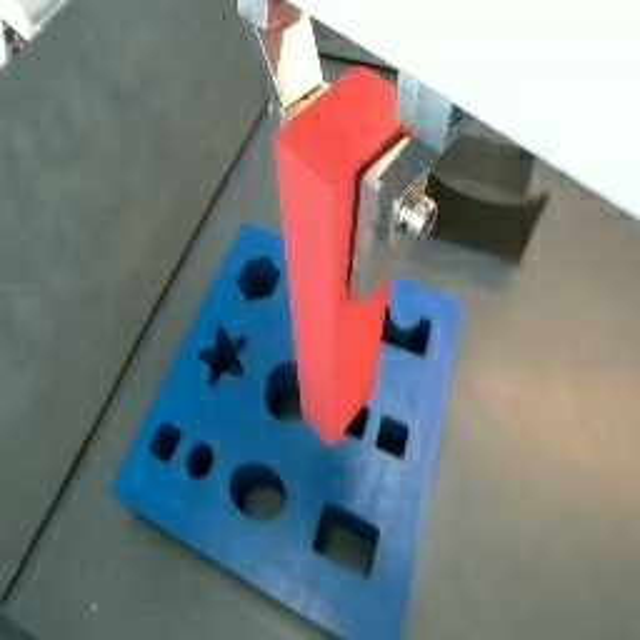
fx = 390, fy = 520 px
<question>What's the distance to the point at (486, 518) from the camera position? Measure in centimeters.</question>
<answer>I'd estimate 32.7 cm.</answer>
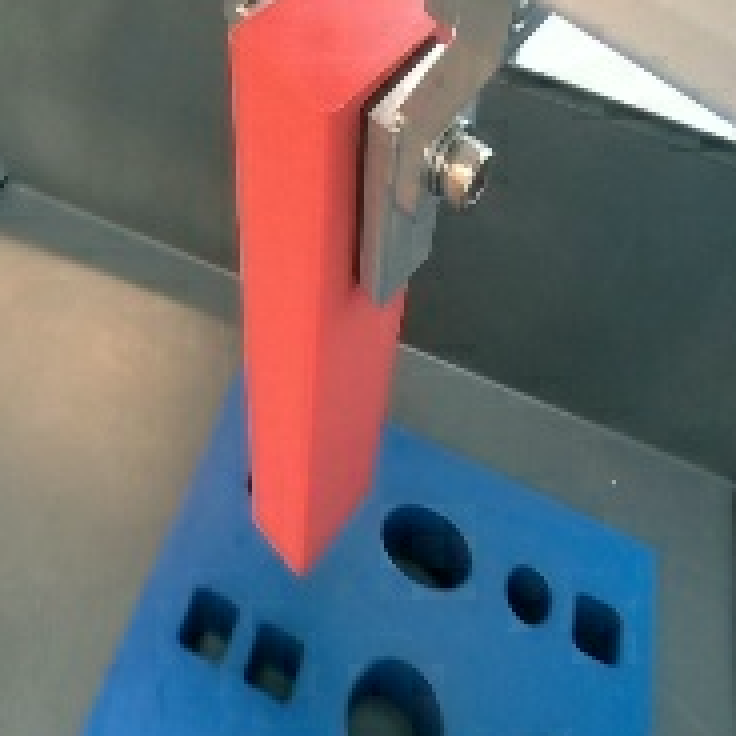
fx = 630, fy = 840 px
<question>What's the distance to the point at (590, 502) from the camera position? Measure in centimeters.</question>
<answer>I'd estimate 40.3 cm.</answer>
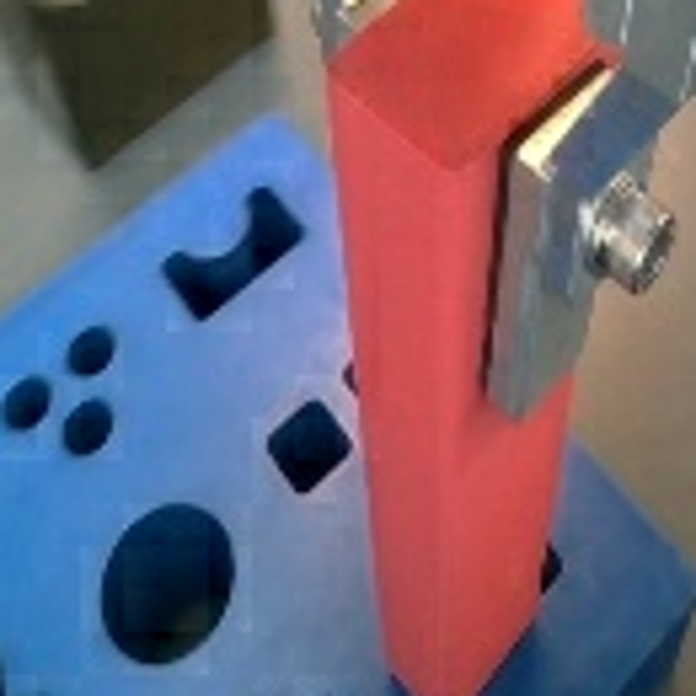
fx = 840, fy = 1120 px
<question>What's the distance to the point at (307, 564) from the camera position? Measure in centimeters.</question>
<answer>I'd estimate 26.1 cm.</answer>
